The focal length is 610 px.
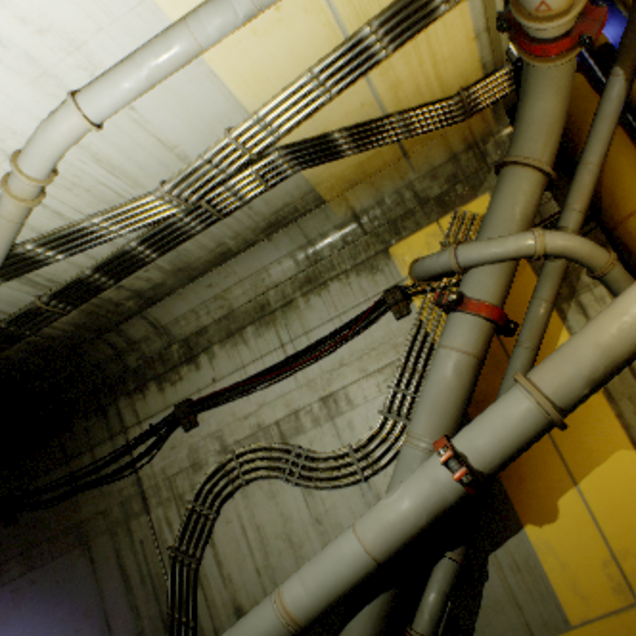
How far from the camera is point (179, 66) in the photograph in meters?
4.62

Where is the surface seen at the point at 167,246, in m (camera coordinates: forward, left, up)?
(6.78, 1.59, 0.74)

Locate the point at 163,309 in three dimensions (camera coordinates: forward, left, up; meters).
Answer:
(8.02, 1.95, 0.08)

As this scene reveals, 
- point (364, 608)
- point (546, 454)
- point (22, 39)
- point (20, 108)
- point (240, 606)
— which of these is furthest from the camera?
point (240, 606)

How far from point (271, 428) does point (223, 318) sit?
5.22ft

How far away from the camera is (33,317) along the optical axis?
6.99 metres

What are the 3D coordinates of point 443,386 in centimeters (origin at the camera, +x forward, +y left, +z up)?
(591, -124, -68)

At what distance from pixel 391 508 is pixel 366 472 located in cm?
132

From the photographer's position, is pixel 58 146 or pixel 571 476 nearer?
pixel 58 146

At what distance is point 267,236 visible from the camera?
24.6 feet

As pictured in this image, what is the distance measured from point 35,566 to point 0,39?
6.57 metres

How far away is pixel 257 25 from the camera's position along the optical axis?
4904 millimetres

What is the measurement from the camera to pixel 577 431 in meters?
6.00

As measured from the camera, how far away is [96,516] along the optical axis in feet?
26.1

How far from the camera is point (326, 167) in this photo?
6.74 meters

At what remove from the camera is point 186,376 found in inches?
313

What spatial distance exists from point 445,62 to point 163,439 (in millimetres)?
5401

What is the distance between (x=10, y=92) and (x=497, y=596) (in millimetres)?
6076

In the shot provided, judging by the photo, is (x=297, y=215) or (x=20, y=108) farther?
(x=297, y=215)

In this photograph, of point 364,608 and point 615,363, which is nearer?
point 615,363

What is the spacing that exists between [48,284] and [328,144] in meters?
3.32

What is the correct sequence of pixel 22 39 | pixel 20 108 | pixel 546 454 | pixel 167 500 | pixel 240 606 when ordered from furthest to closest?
pixel 167 500 → pixel 240 606 → pixel 546 454 → pixel 20 108 → pixel 22 39

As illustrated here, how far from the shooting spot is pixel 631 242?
6130 millimetres
